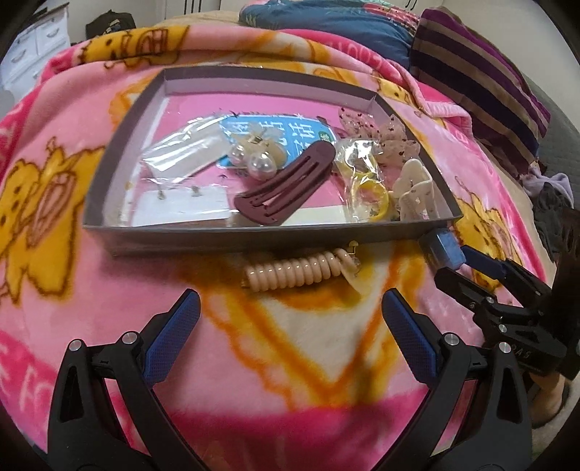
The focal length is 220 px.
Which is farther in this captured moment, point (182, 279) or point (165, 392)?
point (182, 279)

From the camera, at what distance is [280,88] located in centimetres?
25.1

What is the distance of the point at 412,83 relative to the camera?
14.78 inches

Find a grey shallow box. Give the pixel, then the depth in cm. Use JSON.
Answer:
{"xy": [254, 237], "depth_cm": 12.0}

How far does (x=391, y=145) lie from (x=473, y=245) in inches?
6.56

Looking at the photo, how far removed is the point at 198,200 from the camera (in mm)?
140

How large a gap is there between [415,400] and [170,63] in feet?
1.773

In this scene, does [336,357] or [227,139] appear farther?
[227,139]

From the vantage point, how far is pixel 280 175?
0.168 meters

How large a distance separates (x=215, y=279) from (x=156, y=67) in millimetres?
378

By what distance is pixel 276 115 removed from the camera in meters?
0.225

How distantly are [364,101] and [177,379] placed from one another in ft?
1.251

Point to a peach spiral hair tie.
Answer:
(301, 274)

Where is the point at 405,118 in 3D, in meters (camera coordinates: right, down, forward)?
(0.207, -0.202, 0.325)

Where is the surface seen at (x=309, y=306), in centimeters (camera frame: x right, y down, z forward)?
(1.2, 4.8, 13.6)

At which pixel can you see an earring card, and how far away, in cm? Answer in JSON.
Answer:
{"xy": [181, 207], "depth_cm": 13.3}

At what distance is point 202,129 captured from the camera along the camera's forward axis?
6.33 inches

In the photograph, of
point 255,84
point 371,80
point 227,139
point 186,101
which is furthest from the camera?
point 371,80

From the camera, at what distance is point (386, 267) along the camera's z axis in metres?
0.163

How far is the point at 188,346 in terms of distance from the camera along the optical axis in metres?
0.106

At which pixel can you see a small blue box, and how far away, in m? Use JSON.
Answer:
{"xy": [442, 250], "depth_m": 0.162}

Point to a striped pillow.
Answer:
[482, 83]

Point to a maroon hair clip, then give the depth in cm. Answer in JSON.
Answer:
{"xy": [286, 185], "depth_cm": 16.5}
